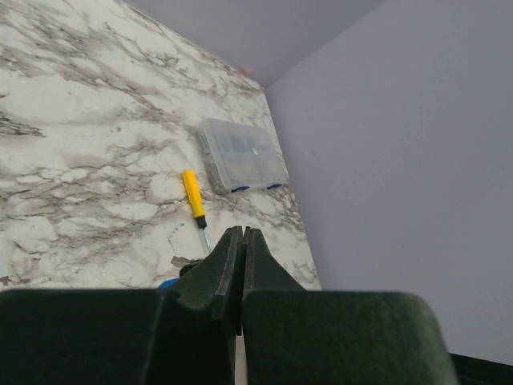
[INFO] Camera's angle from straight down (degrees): 57
